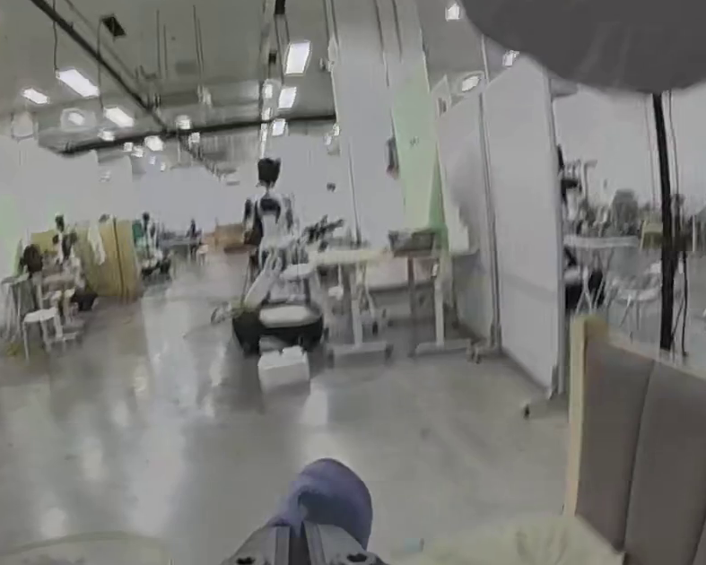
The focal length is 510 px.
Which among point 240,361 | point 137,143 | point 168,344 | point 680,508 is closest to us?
point 680,508

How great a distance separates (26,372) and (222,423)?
258.4 cm

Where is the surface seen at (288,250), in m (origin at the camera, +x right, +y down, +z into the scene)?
(-0.500, -0.250, 3.943)

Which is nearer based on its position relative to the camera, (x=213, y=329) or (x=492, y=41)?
(x=492, y=41)

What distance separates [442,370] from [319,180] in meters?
4.249

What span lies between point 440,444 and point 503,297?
1.283 metres

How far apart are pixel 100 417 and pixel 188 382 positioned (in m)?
0.711

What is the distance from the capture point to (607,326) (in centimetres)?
82.0

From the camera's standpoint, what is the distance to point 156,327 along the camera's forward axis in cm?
517.6

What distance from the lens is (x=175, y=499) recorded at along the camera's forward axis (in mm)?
1935

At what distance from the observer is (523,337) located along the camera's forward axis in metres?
2.927

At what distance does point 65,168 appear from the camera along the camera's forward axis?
619.3 cm

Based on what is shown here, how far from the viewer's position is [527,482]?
182.2 centimetres

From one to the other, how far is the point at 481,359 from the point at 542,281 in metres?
0.962

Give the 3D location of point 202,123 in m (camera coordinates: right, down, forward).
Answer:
(-2.163, -2.352, 7.020)

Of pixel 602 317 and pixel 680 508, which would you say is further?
pixel 602 317

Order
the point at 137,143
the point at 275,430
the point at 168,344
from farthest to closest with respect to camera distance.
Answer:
the point at 137,143 > the point at 168,344 > the point at 275,430

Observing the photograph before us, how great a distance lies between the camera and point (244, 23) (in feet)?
22.856

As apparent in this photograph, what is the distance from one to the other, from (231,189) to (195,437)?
469.5cm

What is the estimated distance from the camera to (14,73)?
590.9cm

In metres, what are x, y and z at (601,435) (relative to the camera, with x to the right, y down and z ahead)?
(0.417, 0.247, 0.764)

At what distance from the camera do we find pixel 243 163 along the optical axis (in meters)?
6.791

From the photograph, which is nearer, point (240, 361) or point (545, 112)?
point (545, 112)
